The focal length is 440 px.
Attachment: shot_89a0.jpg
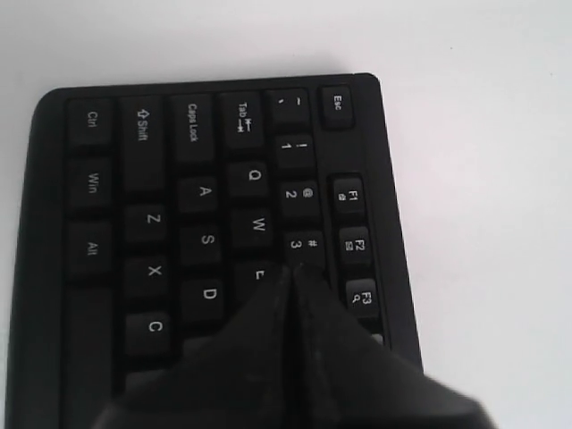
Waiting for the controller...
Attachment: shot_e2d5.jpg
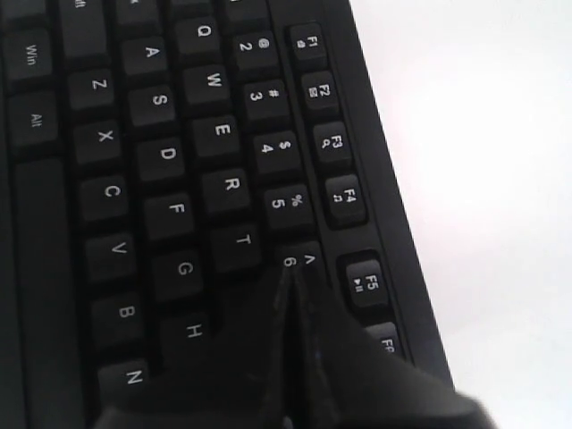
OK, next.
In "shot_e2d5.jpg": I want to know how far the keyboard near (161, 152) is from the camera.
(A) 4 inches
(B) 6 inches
(B) 6 inches

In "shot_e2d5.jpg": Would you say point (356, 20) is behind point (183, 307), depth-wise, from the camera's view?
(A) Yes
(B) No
(A) Yes

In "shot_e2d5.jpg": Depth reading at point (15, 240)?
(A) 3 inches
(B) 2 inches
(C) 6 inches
(C) 6 inches

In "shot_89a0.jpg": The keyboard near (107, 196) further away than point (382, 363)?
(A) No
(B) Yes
(B) Yes

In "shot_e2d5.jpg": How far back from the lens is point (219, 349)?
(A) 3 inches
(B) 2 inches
(A) 3 inches

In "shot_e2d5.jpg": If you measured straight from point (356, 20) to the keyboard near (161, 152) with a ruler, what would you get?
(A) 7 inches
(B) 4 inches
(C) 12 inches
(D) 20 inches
(B) 4 inches

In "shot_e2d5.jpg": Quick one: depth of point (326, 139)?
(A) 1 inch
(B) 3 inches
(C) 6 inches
(C) 6 inches

